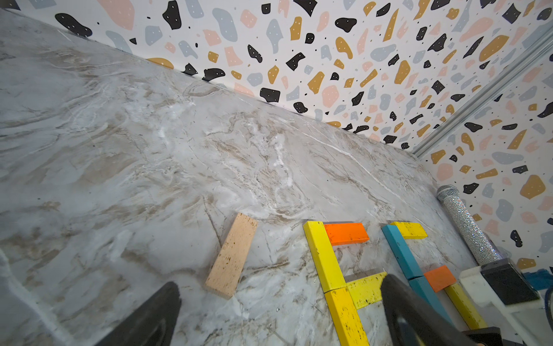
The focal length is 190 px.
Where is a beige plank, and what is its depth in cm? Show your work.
Position in the image: (232, 258)
Edge pixels: (217, 293), (251, 218)
Apparent size = sqrt((251 - 217)^2 + (293 - 218)^2) = 82 px
True size ≈ 8.7 cm
Distance = focal length * true size / apparent size = 190 * 8.7 / 82 = 20.2 cm
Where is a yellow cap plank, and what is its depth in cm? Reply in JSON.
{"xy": [409, 229], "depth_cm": 39.3}
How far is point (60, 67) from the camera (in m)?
0.285
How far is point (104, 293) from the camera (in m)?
0.164
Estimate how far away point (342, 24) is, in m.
0.430
